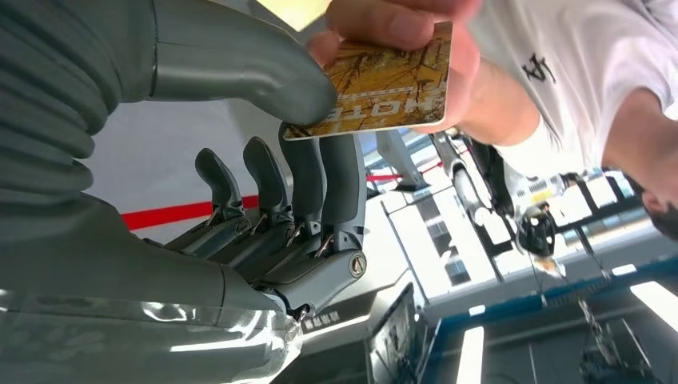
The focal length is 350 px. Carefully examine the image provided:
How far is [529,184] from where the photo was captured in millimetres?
2081
